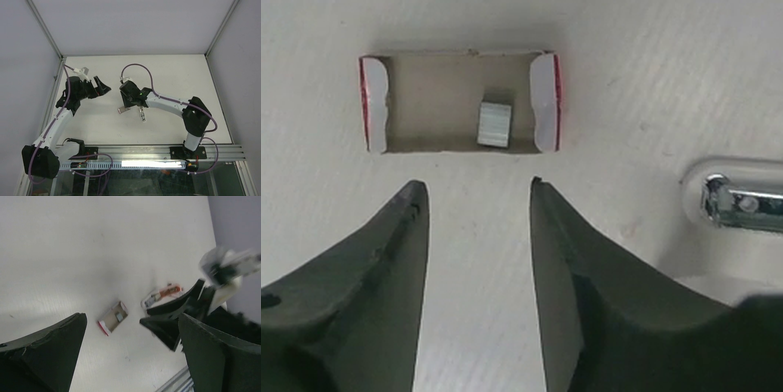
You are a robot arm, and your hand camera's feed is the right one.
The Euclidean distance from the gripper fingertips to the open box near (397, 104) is 87 millimetres.
